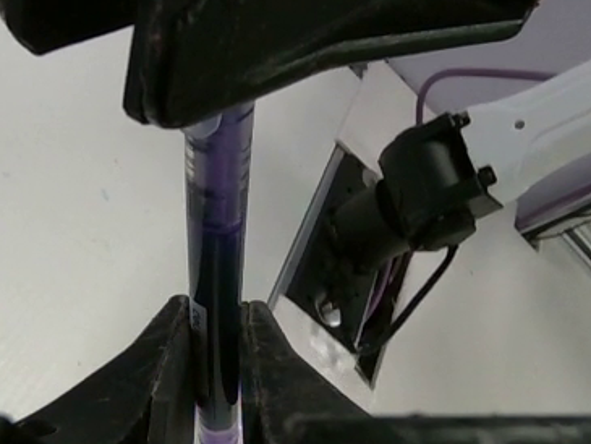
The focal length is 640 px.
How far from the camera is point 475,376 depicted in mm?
615

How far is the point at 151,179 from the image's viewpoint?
1.466 ft

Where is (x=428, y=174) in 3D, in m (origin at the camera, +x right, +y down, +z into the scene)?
(0.094, -0.034, 0.463)

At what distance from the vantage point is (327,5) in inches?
3.08

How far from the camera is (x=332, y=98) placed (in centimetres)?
66.2

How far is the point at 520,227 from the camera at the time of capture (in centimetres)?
83.0

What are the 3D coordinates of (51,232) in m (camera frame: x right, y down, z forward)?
(-0.148, 0.006, 0.374)

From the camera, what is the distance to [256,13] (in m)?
0.065

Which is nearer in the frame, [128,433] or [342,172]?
[128,433]

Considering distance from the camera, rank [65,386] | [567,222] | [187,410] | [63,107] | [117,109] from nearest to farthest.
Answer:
1. [187,410]
2. [65,386]
3. [63,107]
4. [117,109]
5. [567,222]

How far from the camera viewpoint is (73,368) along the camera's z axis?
346 millimetres

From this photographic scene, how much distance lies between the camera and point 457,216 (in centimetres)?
46.2

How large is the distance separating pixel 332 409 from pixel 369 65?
2.274 feet

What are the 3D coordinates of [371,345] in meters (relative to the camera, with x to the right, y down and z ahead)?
(0.062, 0.103, 0.530)

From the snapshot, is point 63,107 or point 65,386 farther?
point 63,107

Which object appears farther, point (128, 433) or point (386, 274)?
point (386, 274)

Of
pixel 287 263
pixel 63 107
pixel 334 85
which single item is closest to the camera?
pixel 63 107

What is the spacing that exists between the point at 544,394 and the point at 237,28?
2.343 ft

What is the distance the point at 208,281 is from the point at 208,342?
0.60 inches

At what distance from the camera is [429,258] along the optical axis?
0.649 metres

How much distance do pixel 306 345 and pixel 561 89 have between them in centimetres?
25.0

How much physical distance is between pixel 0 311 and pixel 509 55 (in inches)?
23.59

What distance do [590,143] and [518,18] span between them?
1.162 ft
